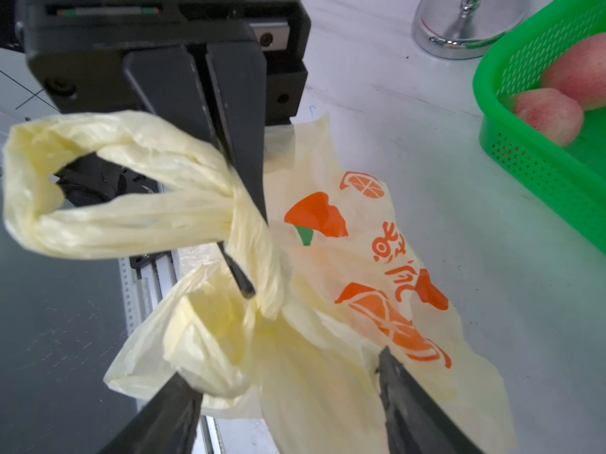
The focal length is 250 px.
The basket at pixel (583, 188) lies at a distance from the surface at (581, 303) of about 12.3 cm.
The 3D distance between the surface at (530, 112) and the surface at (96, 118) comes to 37.1 cm.
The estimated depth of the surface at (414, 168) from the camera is 35.8 cm.
